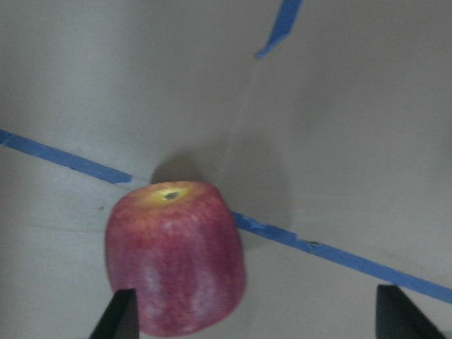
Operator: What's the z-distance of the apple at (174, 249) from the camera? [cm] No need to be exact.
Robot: 19 centimetres.
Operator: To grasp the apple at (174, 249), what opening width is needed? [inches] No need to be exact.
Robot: 3 inches.
